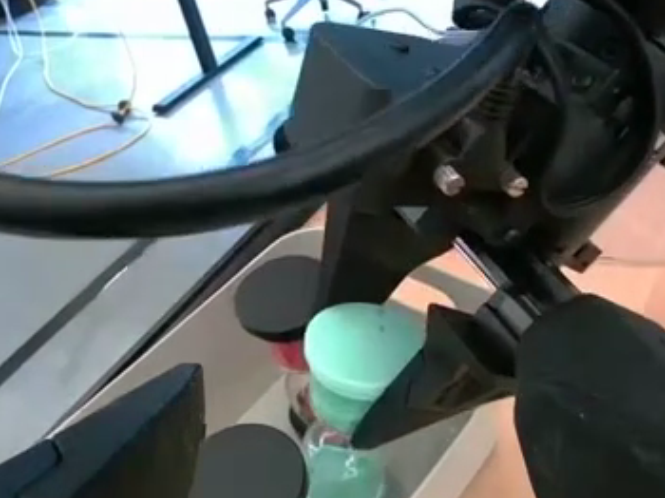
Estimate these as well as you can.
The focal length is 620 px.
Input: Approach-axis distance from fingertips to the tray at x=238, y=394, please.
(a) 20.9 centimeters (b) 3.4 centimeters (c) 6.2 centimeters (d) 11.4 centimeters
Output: (a) 20.9 centimeters
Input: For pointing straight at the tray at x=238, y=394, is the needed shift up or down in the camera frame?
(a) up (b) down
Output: (b) down
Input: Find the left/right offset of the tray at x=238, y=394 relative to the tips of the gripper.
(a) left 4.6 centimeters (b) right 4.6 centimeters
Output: (a) left 4.6 centimeters
